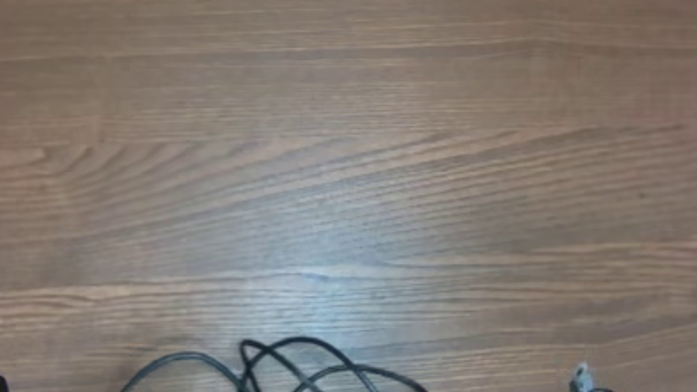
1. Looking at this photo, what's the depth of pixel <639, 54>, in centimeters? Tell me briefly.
Pixel <639, 54> is at a depth of 65.1 centimeters.
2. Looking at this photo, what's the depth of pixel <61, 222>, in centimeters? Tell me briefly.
Pixel <61, 222> is at a depth of 47.0 centimeters.
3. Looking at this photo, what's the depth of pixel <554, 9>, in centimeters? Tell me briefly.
Pixel <554, 9> is at a depth of 64.5 centimeters.
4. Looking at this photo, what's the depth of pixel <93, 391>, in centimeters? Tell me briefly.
Pixel <93, 391> is at a depth of 43.9 centimeters.
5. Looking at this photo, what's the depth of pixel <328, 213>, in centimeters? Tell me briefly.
Pixel <328, 213> is at a depth of 52.4 centimeters.
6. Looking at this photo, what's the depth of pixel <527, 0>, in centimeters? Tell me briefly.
Pixel <527, 0> is at a depth of 64.1 centimeters.
